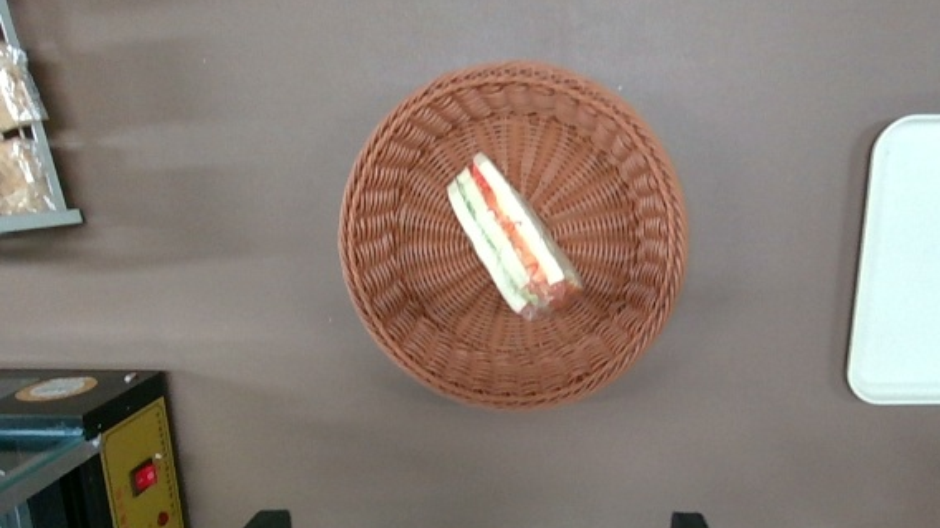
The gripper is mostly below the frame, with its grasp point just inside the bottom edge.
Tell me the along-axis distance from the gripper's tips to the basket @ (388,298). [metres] 0.420 metres
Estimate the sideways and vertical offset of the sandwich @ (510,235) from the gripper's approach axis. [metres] Left: 0.004 metres, up: 0.058 metres
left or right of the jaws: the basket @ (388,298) Left
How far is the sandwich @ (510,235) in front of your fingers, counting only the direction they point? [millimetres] 345 millimetres
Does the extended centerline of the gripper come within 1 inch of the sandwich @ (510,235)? No
